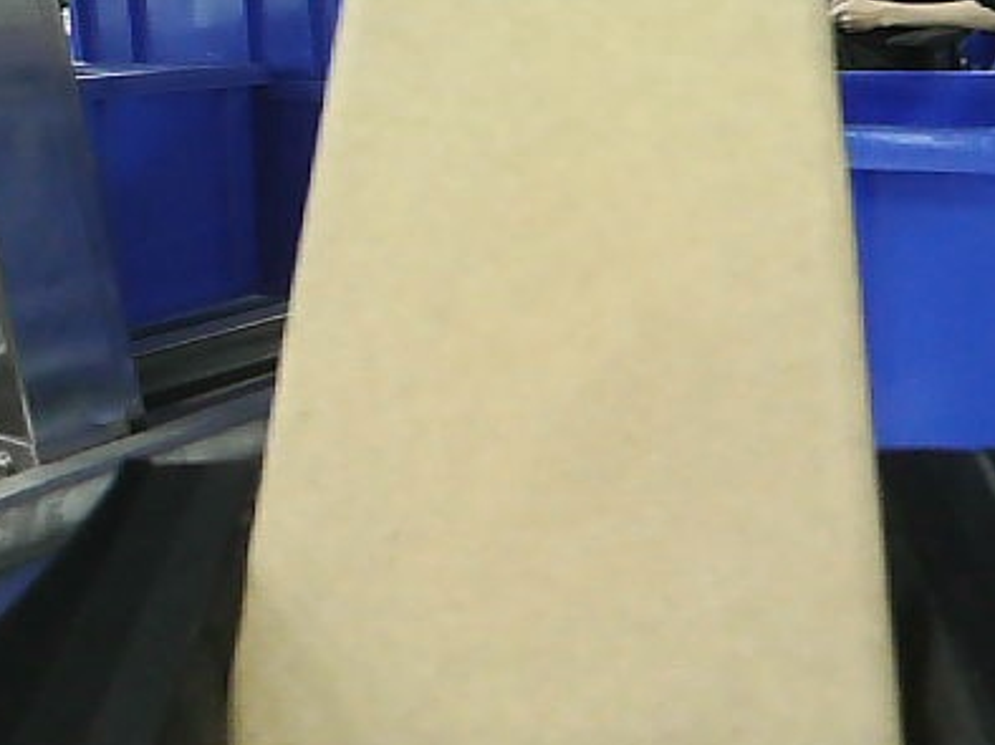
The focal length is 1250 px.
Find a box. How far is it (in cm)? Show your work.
Position in the image: (579, 263)
Edges: (304, 237), (852, 237)
Span in the image = 852 - 304 = 548 px
Physical span ≈ 4.1 cm
Depth = focal length × physical span / span in the image = 1250 × 4.1 / 548 = 9.4 cm
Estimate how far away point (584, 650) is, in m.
0.084
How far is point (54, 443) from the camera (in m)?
0.576
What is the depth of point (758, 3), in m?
0.096
